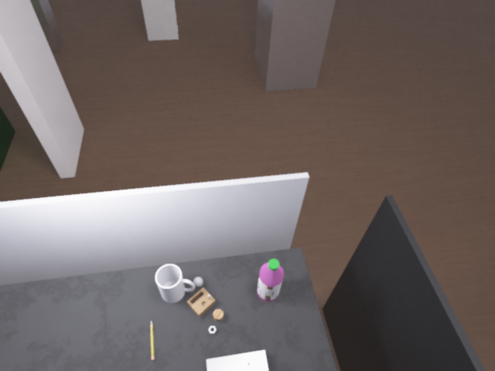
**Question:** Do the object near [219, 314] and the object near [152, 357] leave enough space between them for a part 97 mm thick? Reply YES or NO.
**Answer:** YES

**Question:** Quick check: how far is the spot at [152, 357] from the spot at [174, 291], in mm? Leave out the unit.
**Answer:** 182

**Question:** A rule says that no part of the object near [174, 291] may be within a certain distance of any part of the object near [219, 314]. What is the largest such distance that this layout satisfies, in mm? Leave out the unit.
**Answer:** 88

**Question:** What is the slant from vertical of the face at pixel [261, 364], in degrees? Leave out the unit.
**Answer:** 90

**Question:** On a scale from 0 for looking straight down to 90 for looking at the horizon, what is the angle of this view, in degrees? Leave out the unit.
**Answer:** 40

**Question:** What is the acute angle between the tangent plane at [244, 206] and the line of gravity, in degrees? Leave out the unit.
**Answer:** 0

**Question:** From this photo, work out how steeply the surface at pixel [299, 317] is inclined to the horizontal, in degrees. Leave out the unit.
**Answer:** 0

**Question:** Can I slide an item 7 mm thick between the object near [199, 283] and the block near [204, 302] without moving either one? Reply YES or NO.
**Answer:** YES

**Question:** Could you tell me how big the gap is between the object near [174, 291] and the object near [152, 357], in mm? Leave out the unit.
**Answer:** 70

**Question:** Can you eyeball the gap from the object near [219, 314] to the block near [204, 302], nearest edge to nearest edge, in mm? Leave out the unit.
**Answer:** 23

